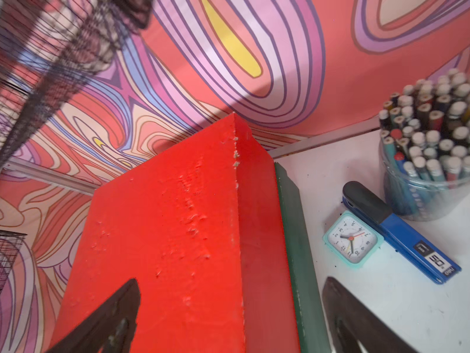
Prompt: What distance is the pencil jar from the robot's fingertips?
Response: 242 mm

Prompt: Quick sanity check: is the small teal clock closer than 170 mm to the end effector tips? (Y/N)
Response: N

